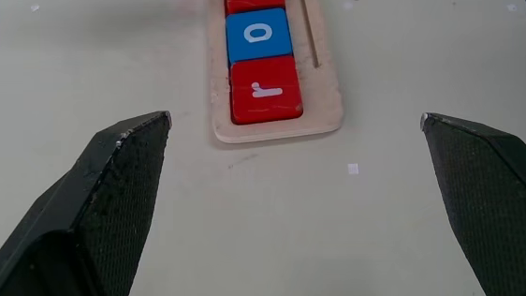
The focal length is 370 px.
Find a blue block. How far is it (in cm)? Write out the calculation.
Position in the image: (257, 34)
Edges: (227, 40), (288, 29)
Size in the image = sqrt((288 - 227)^2 + (40 - 29)^2) = 62 px
Physical size: about 3.1 cm
Distance from the camera = focal length * physical size / size in the image = 370 * 3.1 / 62 = 18.5 cm
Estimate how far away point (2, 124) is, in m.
0.17
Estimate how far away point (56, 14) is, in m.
0.21
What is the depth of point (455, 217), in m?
0.09
